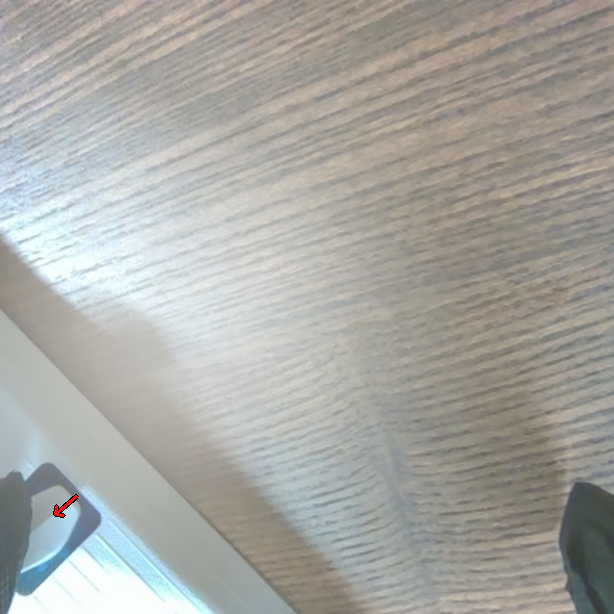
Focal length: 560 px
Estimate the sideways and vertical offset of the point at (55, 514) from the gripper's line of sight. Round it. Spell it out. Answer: Left four centimetres and down one centimetre
